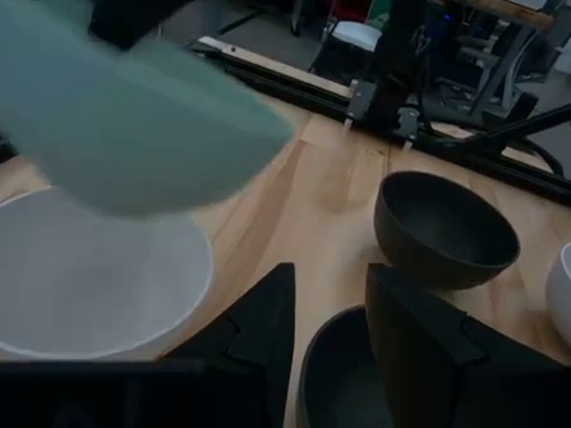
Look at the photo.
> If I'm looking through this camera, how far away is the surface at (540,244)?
It's about 57.3 cm away.
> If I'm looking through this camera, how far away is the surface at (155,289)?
It's about 33.8 cm away.
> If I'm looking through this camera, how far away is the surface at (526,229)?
It's about 59.7 cm away.
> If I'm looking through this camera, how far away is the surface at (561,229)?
It's about 62.6 cm away.
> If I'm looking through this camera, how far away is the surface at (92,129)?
It's about 15.5 cm away.
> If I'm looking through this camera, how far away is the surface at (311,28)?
It's about 453.1 cm away.
